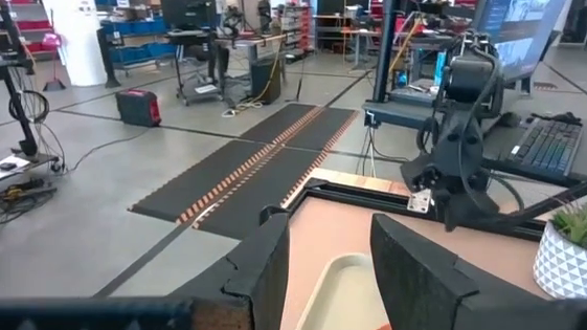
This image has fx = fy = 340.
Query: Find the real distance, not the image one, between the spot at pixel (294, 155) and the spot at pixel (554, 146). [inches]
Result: 102.2
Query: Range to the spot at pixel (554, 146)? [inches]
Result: 44.5
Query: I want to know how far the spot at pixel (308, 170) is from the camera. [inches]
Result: 128.0
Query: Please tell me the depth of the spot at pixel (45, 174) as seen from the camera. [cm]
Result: 331.9
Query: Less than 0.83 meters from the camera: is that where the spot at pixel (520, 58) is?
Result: no
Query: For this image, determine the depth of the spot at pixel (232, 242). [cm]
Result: 230.4
